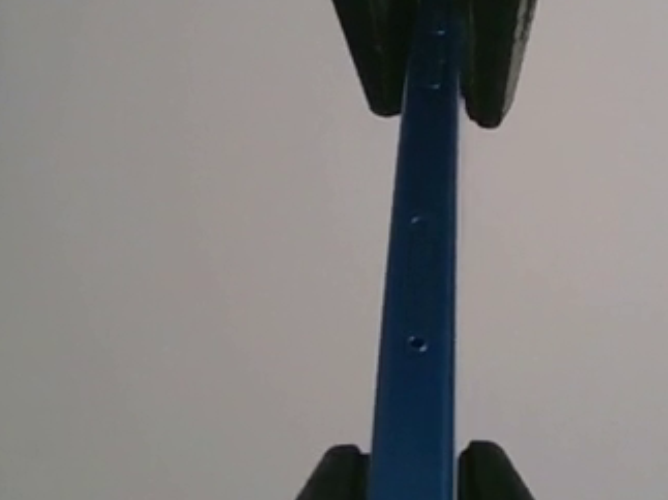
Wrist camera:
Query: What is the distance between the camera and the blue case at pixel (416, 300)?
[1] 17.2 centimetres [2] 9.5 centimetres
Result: [2]
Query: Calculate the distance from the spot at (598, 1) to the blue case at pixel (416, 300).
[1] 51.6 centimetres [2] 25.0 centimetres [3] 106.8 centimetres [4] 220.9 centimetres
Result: [1]
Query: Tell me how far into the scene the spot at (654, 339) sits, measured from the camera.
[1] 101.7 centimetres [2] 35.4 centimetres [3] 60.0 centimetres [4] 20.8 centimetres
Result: [3]
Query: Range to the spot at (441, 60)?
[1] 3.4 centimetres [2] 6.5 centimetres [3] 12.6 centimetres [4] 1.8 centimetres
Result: [3]
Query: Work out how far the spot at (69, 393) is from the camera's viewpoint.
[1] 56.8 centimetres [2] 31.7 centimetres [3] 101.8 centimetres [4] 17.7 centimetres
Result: [1]
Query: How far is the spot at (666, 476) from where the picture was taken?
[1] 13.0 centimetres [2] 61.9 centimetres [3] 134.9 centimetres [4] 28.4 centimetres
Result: [2]
